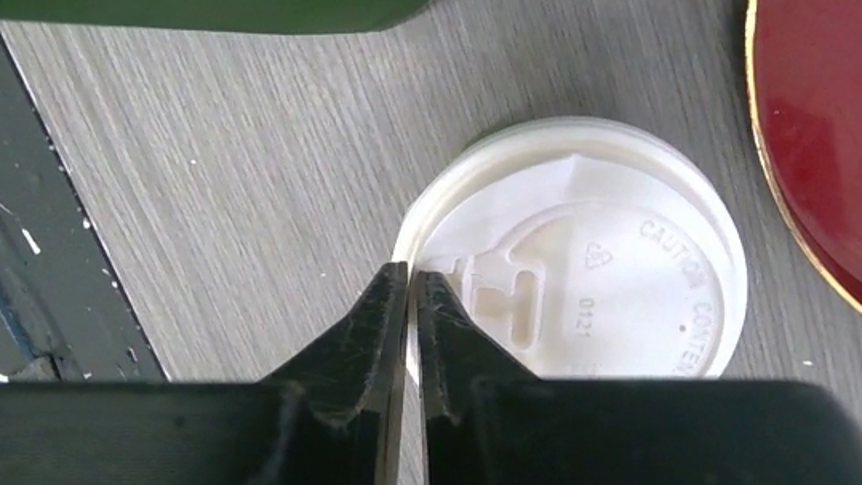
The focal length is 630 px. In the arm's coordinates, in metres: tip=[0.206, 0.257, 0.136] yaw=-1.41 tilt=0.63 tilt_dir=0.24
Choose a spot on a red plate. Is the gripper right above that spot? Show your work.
Red plate: at (840, 0)
Spot straight below the gripper: (431, 181)
Offset right in the image ~ 0.154 m
Offset up in the image ~ 0.075 m
Image right, in the arm's axes = (cos(yaw), sin(yaw)) = (cos(-1.41), sin(-1.41)) = (0.160, -0.987)
Image up, in the arm's axes = (-sin(yaw), cos(yaw)) = (0.987, 0.160)
Move = offset right * image right + offset up * image up = 0.154 * (0.160, -0.987) + 0.075 * (0.987, 0.160) = (0.099, -0.140) m
Target = tip + move = (0.206, 0.257) + (0.099, -0.140) = (0.305, 0.117) m
Length of the move = sqrt(0.099**2 + (-0.140)**2) = 0.171 m
Lined up (within 0.02 m)? 0.171 >= 0.02, so no
